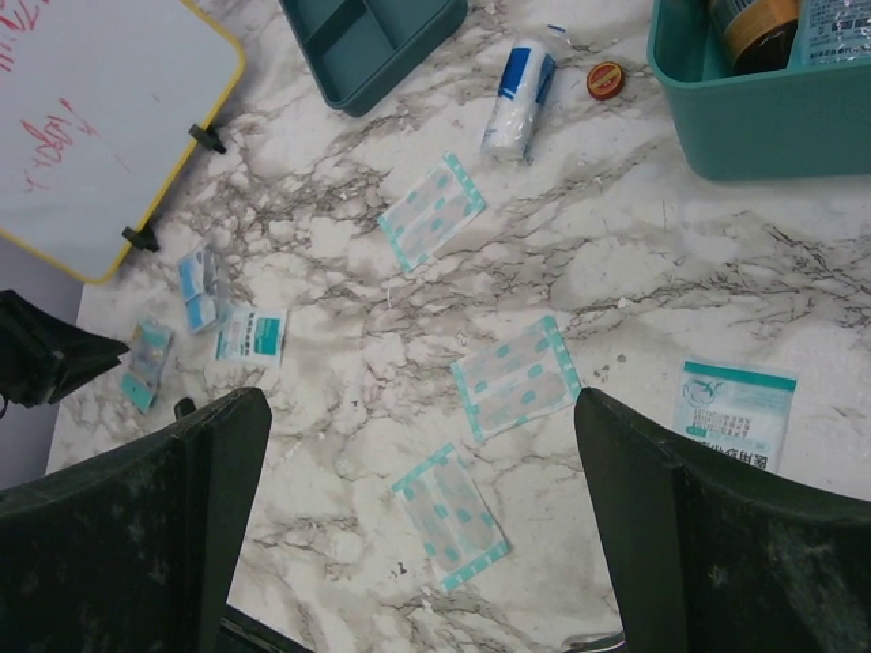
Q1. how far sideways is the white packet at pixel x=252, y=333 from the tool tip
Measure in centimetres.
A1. Left 18.1 cm.

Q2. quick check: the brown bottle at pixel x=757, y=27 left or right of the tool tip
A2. Right.

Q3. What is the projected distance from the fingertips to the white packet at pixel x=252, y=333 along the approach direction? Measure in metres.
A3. 0.263 m.

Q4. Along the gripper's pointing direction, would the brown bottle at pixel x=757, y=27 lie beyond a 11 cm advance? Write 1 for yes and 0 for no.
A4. 1

